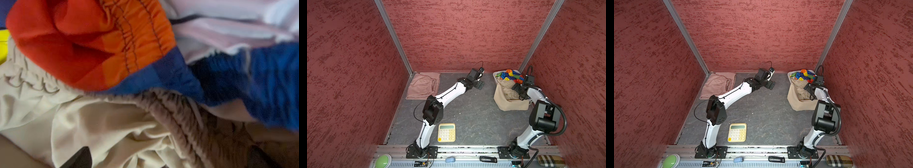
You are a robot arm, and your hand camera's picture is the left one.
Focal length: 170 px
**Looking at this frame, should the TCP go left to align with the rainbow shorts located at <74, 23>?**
yes

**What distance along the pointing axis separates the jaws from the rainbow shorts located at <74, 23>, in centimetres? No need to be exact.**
2

